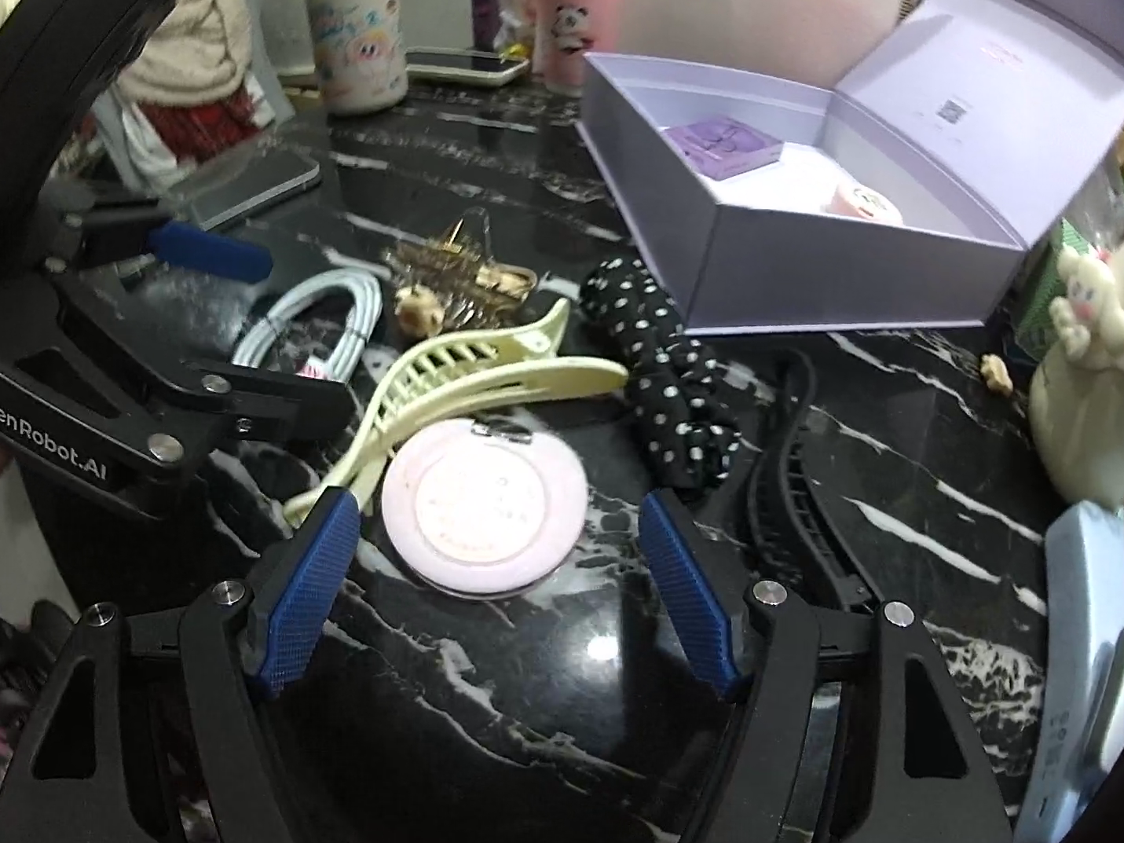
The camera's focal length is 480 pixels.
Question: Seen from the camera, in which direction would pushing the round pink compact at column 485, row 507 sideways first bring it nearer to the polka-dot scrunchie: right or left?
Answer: right

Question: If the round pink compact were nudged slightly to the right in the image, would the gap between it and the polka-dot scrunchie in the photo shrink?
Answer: yes

